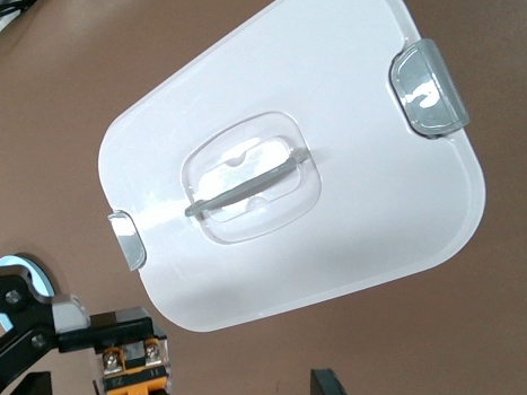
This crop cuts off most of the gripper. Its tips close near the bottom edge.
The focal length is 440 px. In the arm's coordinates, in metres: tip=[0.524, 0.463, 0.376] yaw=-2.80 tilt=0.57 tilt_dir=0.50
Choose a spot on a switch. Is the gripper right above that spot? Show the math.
Switch: at (134, 392)
Going straight down, the gripper lands at: (343, 243)
Error right in the image ~ -0.059 m
Error up in the image ~ -0.048 m
Image right, in the arm's axes = (cos(yaw), sin(yaw)) = (cos(-2.80), sin(-2.80)) = (-0.942, -0.335)
Image up, in the arm's axes = (-sin(yaw), cos(yaw)) = (0.335, -0.942)
Move = error right * image right + error up * image up = -0.059 * (-0.942, -0.335) + (-0.048) * (0.335, -0.942) = (0.039, 0.065) m
Target = tip + move = (0.524, 0.463) + (0.039, 0.065) = (0.563, 0.528) m
Distance to move = sqrt(0.039**2 + 0.065**2) = 0.076 m
Lined up (within 0.02 m)? 0.076 >= 0.02, so no
